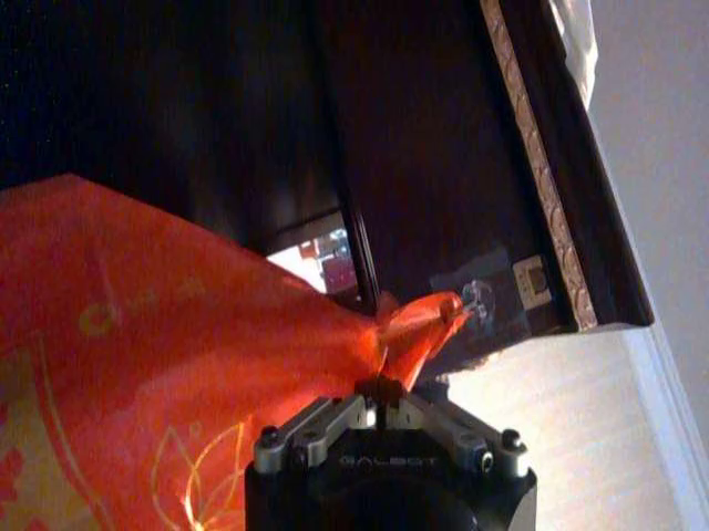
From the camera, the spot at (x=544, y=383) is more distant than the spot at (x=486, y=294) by 215cm.
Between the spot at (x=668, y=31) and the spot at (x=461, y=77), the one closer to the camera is the spot at (x=461, y=77).
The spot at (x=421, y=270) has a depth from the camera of 28cm.
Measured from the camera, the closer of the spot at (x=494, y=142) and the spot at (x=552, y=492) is the spot at (x=494, y=142).
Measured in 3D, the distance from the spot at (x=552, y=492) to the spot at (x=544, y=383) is 52cm.
